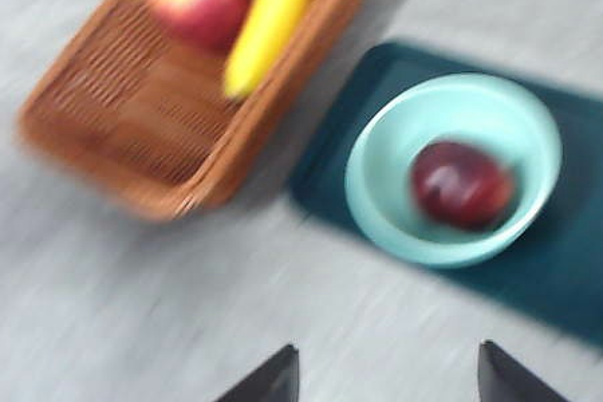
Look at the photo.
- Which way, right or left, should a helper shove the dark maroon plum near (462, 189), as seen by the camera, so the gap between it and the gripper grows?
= right
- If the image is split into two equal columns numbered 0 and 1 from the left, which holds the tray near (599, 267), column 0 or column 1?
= column 1
